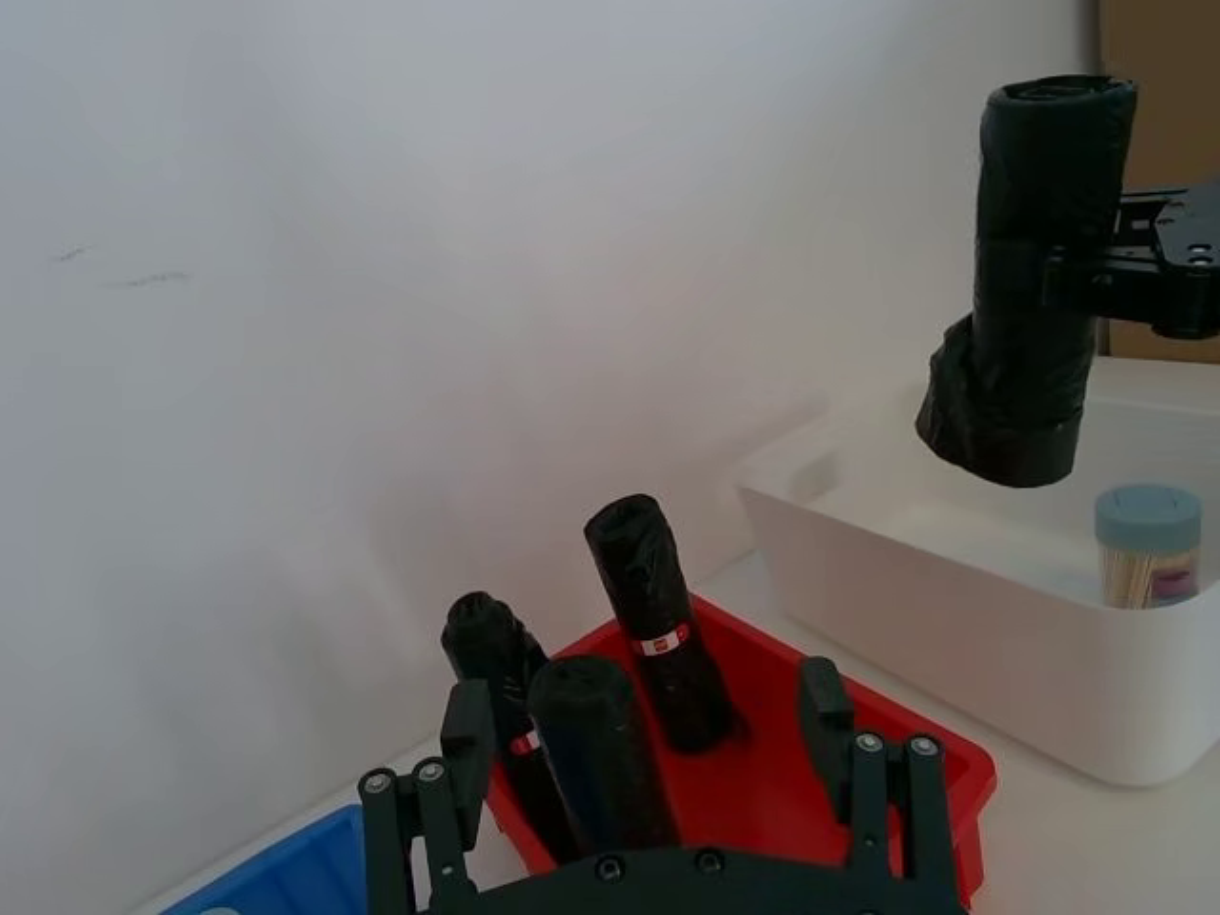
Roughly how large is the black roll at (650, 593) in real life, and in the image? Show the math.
Real span ≈ 15.7 cm
Opposite edges: (616, 502), (709, 747)
Span in the image = √((709 - 616)² + (747 - 502)²) = 262 px
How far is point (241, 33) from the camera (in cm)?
41.1
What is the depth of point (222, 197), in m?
0.420
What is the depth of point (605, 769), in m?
0.279
